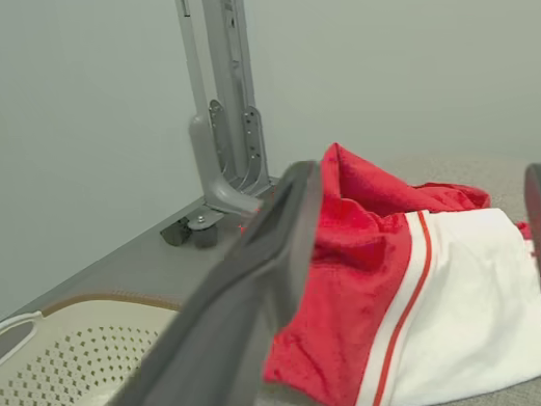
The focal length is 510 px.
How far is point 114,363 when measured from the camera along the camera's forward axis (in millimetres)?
811

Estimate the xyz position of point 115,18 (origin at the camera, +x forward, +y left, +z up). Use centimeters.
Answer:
(84.6, 23.4, 28.9)

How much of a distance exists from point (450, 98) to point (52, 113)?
23.86 inches

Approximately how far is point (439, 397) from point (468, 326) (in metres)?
0.041

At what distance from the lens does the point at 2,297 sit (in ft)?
2.764

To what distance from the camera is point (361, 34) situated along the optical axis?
2.841ft

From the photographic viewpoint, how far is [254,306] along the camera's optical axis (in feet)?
0.257

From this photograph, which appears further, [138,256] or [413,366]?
[138,256]

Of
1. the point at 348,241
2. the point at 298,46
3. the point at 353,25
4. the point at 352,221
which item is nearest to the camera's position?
the point at 348,241

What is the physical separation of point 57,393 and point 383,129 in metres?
0.631

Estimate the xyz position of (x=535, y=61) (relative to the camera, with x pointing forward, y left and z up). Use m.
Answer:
(0.698, -0.401, 0.217)

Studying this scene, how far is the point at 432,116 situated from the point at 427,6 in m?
0.191

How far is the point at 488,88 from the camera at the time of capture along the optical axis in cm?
76.6

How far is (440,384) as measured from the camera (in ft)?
0.878

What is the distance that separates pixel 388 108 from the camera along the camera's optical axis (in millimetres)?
902

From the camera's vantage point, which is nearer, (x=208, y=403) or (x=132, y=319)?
(x=208, y=403)

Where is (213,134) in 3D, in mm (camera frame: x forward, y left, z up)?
(1082, 109, 141)

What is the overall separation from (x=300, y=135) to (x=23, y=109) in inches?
18.81

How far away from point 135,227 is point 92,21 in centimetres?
35.9

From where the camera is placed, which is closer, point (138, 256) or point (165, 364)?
point (165, 364)

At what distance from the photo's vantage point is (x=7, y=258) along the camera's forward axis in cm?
83.2

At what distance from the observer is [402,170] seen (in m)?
0.517

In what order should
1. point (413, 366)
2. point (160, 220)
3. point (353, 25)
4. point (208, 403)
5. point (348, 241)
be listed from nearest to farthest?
point (208, 403)
point (413, 366)
point (348, 241)
point (353, 25)
point (160, 220)
